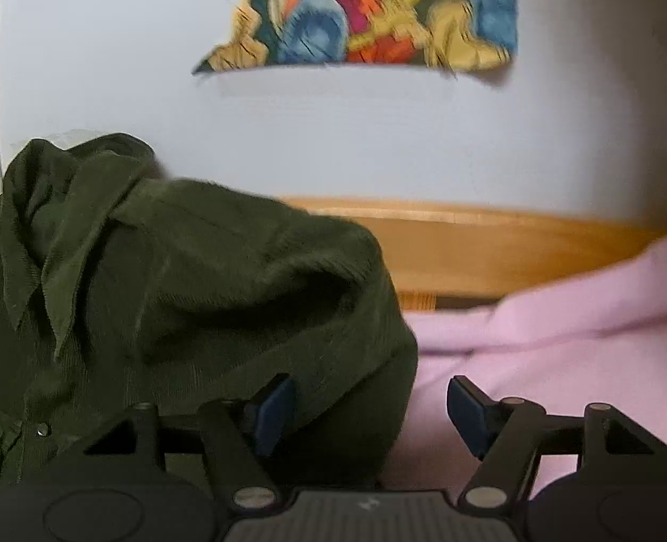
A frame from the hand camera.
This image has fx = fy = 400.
camera to the spot at (472, 34) distance pls
[A] 439 mm
[B] 246 mm
B

Looking at this photo, what's the depth of the spot at (246, 59)?
[A] 278 mm
[B] 160 mm
A

What depth does the camera see the colourful poster at (367, 9) at?
[A] 250 mm
[B] 374 mm
A

How much is the distance from the pink sheet at (606, 355) to the spot at (240, 73)?
[A] 1348 mm
[B] 2742 mm
[C] 326 mm
[D] 663 mm
C

Which is closer to where the photo was taken from, the pink sheet at (606, 355) or the wooden bed rail at (500, 244)?
[A] the wooden bed rail
[B] the pink sheet
B

What's the camera depth reading for the spot at (240, 73)?
[A] 87 mm
[B] 284 mm
[C] 48 mm
[D] 157 mm
B

From the camera, how far is the spot at (306, 32)?
[A] 153 mm
[B] 264 mm
B

What is the distance between the camera and the spot at (151, 440)?
[A] 41 mm
[B] 123 mm
[C] 71 mm
C

